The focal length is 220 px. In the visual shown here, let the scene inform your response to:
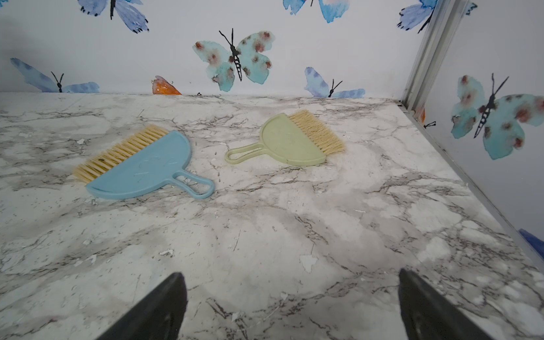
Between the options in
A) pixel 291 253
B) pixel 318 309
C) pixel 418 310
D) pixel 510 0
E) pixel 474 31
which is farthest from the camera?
pixel 474 31

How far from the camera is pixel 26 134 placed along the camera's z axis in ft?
1.10

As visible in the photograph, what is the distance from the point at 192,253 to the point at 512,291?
281 millimetres

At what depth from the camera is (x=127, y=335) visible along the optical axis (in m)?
0.07

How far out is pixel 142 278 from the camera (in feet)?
0.63

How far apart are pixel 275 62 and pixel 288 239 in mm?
332

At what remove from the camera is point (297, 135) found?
330 mm

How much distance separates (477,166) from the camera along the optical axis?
318mm

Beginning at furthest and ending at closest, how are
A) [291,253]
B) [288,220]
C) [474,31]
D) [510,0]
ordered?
[474,31] > [510,0] > [288,220] > [291,253]

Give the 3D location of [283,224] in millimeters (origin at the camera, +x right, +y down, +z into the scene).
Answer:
(13, 52, 228)

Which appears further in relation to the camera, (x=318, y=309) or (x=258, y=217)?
(x=258, y=217)

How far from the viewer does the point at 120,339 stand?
68mm

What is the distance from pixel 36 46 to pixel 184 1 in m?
0.28

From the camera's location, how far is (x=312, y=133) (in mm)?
330

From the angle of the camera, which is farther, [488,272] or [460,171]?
[460,171]

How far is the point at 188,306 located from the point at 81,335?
7.0cm

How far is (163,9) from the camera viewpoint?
378 mm

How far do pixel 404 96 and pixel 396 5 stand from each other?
6.59 inches

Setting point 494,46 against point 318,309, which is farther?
point 494,46

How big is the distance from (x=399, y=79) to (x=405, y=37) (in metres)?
0.07

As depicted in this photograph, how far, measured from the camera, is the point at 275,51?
1.350ft

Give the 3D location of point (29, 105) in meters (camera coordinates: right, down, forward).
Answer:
(-0.405, -0.101, 0.394)

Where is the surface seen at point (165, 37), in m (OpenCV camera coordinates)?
(-0.191, -0.223, 0.402)
